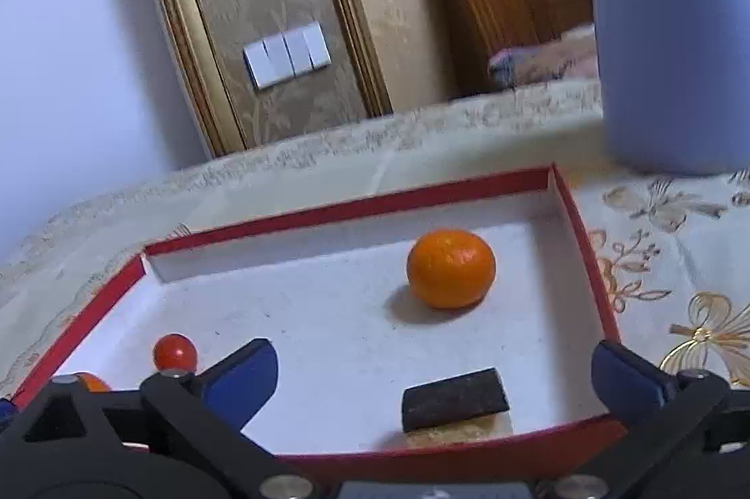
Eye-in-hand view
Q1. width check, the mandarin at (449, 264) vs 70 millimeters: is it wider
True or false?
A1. false

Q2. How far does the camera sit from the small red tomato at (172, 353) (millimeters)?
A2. approximately 240 millimeters

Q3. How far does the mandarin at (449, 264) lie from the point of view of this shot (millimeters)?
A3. approximately 238 millimeters

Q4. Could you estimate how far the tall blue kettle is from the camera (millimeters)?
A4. approximately 286 millimeters

